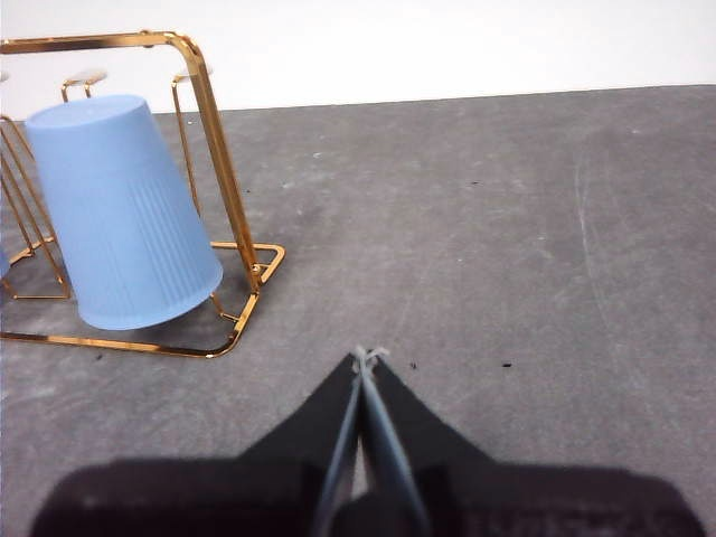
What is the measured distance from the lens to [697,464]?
0.745 feet

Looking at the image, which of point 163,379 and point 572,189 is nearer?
point 163,379

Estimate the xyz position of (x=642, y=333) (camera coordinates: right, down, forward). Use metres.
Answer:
(0.161, 0.039, 0.297)

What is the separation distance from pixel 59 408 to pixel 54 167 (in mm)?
137

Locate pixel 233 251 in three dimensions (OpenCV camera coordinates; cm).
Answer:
(-10.9, -1.3, 41.2)

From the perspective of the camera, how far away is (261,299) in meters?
0.354

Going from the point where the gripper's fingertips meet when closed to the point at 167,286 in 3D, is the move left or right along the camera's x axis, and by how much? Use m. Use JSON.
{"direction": "left", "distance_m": 0.107}

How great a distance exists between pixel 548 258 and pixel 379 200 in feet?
0.540

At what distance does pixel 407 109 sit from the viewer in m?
0.683

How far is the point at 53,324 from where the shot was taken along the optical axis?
1.135ft

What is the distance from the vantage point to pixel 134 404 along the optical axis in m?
0.281

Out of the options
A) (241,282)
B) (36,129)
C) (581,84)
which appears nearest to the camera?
(36,129)

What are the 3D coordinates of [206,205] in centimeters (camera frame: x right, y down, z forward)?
(-15.5, -5.9, 48.7)

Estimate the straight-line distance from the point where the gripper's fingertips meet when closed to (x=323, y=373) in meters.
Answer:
0.173

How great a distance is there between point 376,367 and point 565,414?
0.176 m

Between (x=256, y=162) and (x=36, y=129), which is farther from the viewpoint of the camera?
(x=256, y=162)

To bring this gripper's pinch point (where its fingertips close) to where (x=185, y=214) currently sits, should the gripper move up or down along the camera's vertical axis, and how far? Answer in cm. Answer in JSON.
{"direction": "up", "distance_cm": 5.8}

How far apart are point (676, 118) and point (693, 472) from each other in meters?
0.487

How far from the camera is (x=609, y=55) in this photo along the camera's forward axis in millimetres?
670

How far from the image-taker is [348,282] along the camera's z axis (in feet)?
1.188

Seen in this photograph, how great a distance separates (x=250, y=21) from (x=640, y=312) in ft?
1.976

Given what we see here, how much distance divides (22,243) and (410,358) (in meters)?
0.369

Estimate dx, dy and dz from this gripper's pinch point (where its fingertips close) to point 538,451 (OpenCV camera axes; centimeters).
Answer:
(8.0, 5.8, 11.6)

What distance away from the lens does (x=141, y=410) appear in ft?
0.909

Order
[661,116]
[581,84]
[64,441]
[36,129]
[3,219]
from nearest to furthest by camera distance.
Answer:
1. [36,129]
2. [64,441]
3. [3,219]
4. [661,116]
5. [581,84]

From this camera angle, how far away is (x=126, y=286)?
0.262 m

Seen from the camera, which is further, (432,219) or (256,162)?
(256,162)
